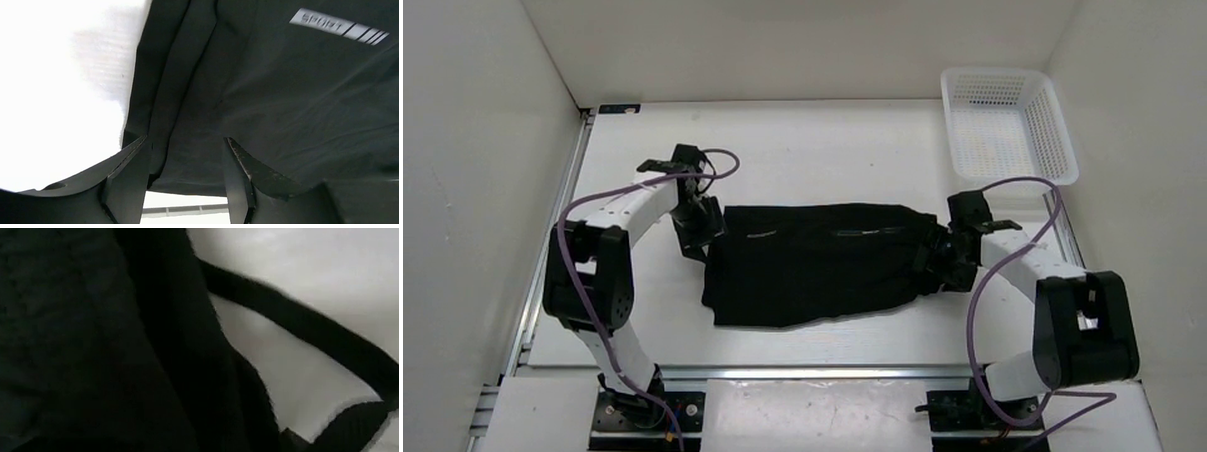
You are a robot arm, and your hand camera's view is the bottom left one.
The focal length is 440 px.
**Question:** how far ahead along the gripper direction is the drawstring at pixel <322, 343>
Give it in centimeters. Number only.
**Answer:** 1.0

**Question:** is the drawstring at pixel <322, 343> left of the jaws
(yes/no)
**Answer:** no

